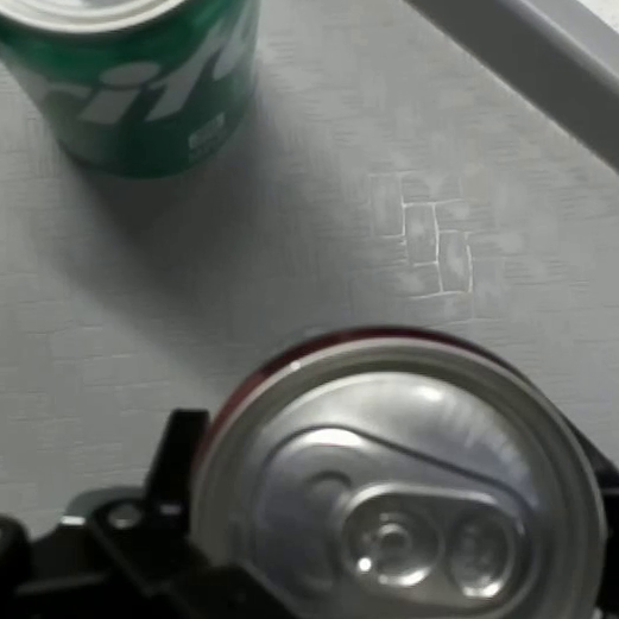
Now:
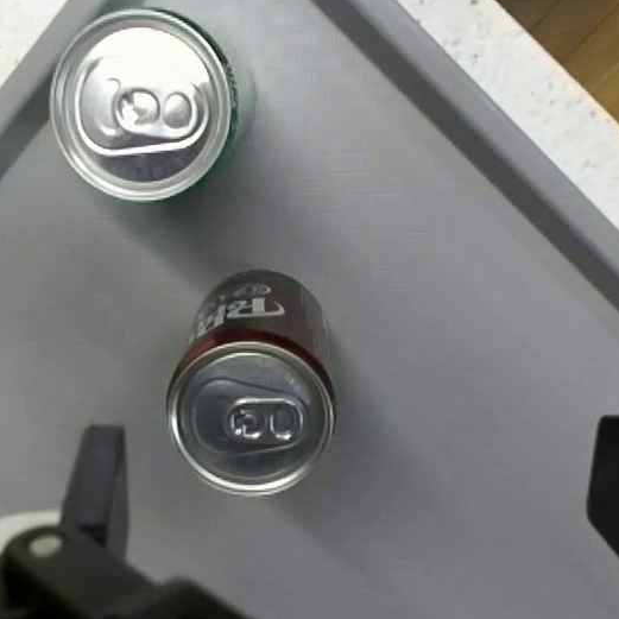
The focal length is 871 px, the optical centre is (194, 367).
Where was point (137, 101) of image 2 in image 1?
out of view
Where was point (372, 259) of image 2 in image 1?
[455, 304]
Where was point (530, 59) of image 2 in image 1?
out of view
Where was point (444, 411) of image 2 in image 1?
hidden
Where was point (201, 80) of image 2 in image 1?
out of view
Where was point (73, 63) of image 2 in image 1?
out of view
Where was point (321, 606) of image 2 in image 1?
out of view
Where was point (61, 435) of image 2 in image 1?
out of view
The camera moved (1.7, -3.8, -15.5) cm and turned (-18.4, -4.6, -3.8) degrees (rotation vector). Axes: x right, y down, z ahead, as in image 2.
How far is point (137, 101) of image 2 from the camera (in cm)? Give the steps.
Same point in image 1: out of view, so can't triangulate
Depth ≈ 25.6 cm
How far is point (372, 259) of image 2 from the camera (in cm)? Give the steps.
Same point in image 1: (455, 304)
Lens distortion: small
Corrected for the turn = (455, 304) rotated by (18.4, 4.6, 3.8) degrees = (572, 22)
Parallax in y = 22 − 259 = -237 px
Pixels from centre = 22 − 367 = -345 px
Depth = (focal length × move down − pixels from centre × move ahead) / parallax = (871 × (-3.8) − (-345) × (-15.5)) / (-237) = (-3309.8 − 5347.5) / (-237) = -8657.3 / (-237) = 36.5 cm
